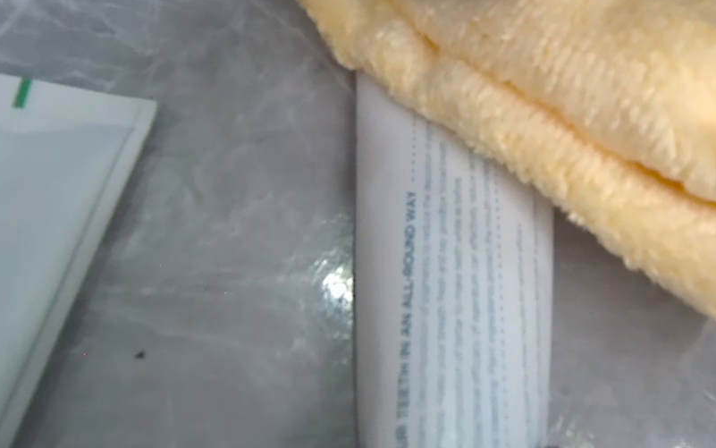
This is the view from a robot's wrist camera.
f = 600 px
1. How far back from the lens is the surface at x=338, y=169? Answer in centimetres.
~12.4 cm
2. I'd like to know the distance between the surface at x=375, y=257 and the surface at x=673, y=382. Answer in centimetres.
~6.4 cm
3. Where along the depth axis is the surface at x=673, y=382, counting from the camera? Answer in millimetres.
~114 mm
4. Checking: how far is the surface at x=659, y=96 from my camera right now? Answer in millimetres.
~91 mm
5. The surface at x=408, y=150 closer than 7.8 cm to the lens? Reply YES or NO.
NO
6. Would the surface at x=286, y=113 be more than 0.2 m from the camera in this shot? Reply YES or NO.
NO
